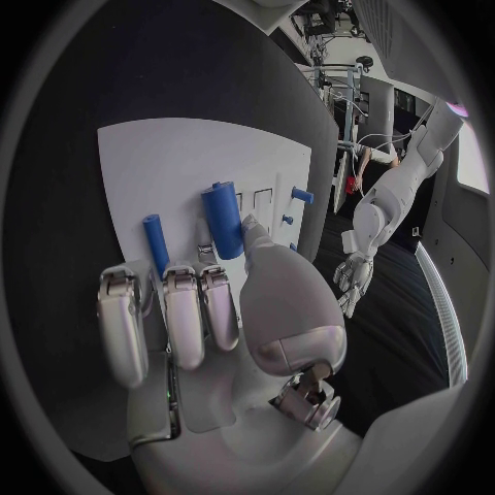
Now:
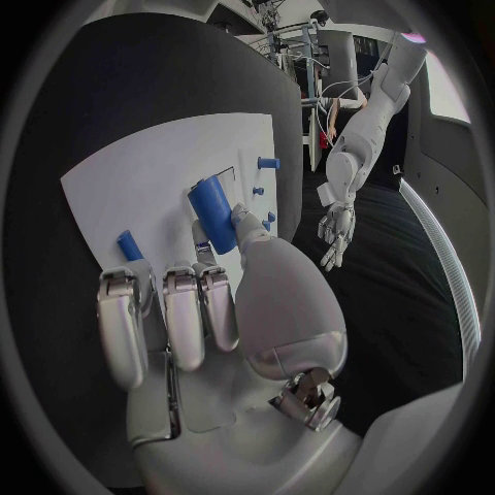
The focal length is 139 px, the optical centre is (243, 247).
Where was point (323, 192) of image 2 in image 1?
[347, 239]
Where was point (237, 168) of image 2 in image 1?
[274, 191]
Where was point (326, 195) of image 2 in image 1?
[350, 243]
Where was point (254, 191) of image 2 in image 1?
[283, 218]
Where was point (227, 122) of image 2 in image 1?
[272, 142]
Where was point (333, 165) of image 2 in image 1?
[361, 215]
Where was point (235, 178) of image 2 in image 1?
[271, 201]
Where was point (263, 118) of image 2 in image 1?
[304, 149]
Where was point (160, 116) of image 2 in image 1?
[213, 113]
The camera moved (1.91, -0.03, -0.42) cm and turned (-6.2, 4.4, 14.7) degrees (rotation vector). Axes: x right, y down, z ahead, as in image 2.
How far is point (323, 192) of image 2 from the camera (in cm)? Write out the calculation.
Match in image 1: (347, 239)
Lens distortion: too large to triangulate
Depth by eye ≈ 31.6 cm
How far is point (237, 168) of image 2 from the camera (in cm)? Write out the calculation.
Match in image 1: (274, 191)
Lens distortion: too large to triangulate
Depth by eye ≈ 22.1 cm
